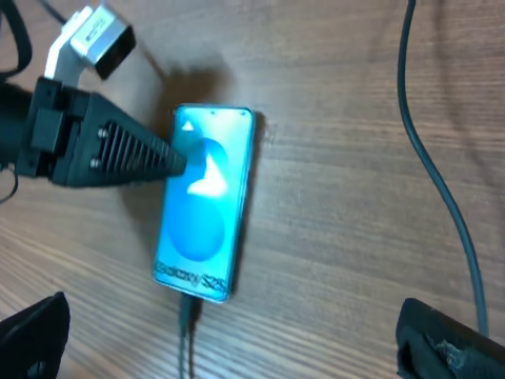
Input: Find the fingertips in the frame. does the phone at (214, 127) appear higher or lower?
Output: higher
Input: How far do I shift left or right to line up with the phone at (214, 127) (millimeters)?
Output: left: 16 millimeters
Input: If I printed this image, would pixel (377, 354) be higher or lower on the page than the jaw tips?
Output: lower
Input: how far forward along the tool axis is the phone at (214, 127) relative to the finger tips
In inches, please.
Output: 7.3 inches
